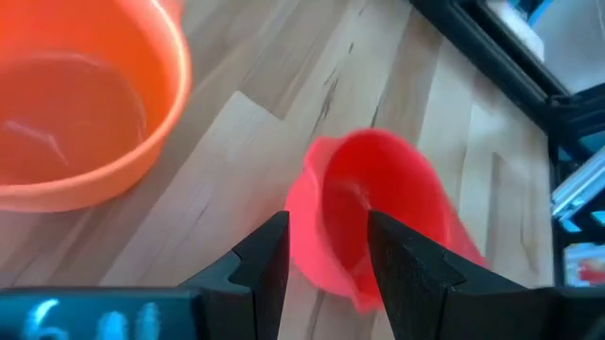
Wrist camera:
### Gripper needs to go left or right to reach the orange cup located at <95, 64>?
Left

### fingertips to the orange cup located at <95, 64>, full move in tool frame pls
10.4 cm left, 5.5 cm up, 4.8 cm forward

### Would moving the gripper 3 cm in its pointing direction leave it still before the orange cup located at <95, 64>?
Yep

